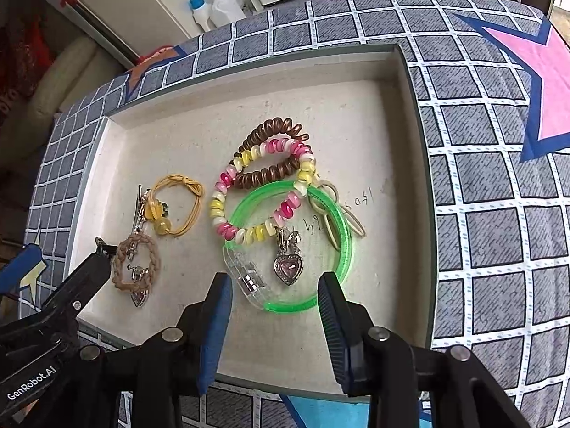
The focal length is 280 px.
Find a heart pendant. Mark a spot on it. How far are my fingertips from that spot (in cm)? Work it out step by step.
Where the fingertips would meet: at (275, 288), depth ≈ 12.9 cm
Heart pendant: at (287, 266), depth ≈ 17.0 cm
Ahead = object depth - fingertip depth = 17.0 - 12.9 = 4.1 cm
Right of the fingertips ≈ 0.7 cm
Down from the fingertips ≈ -0.2 cm
Total distance = sqrt(ahead^2 + right^2 + down^2) = sqrt(4.1^2 + 0.7^2 + (-0.2)^2) = 4.2 cm
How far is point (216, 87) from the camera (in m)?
0.22
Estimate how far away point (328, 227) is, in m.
0.17
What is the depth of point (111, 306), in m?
0.22
